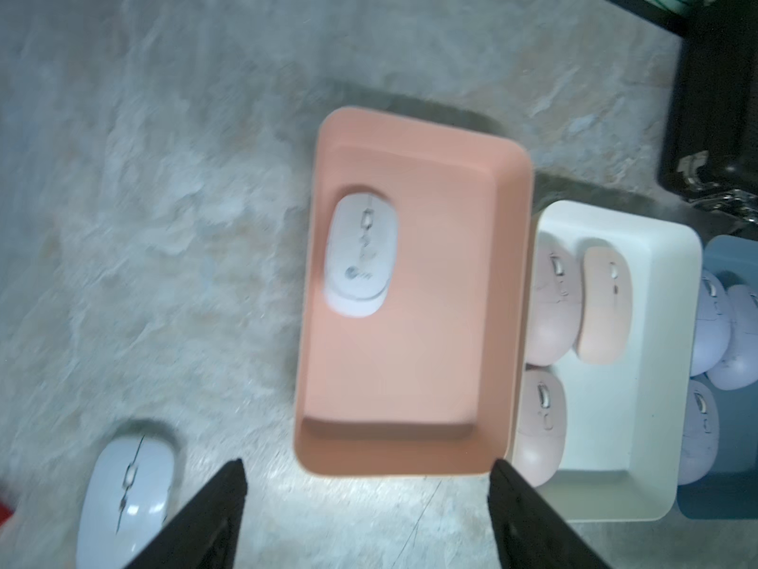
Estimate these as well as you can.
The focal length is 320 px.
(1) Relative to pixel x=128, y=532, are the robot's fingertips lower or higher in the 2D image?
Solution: higher
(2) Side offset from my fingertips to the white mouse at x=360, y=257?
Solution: left by 0.4 cm
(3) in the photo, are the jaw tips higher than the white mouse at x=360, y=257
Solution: nope
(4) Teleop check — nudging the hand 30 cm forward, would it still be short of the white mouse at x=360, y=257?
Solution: nope
